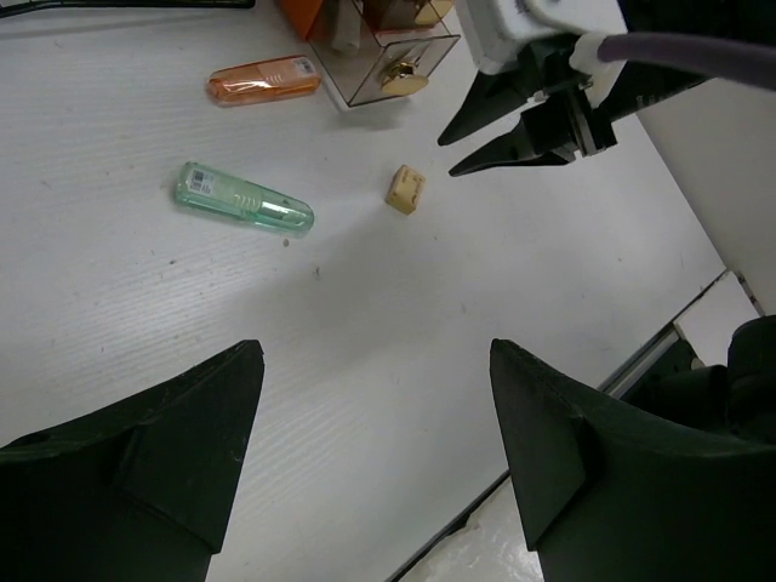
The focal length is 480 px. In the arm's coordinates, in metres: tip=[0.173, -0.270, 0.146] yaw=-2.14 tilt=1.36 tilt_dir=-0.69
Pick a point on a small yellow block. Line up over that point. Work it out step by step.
Small yellow block: pixel (408, 184)
Where the gripper would land: (255, 421)
Gap right in the picture: about 0.091 m
Gap up in the picture: about 0.183 m
Picture right, in the arm's axes = (cos(yaw), sin(yaw)) = (cos(-2.14), sin(-2.14)) = (-0.539, -0.842)
Picture up, in the arm's axes = (-sin(yaw), cos(yaw)) = (0.842, -0.539)
Move = gap right * picture right + gap up * picture up = 0.091 * (-0.539, -0.842) + 0.183 * (0.842, -0.539) = (0.105, -0.175) m
Target = tip + move = (0.173, -0.270) + (0.105, -0.175) = (0.278, -0.445) m
Distance to move = sqrt(0.105^2 + (-0.175)^2) = 0.204 m
Lined up to begin with (within 0.02 m)? 0.204 >= 0.02, so no
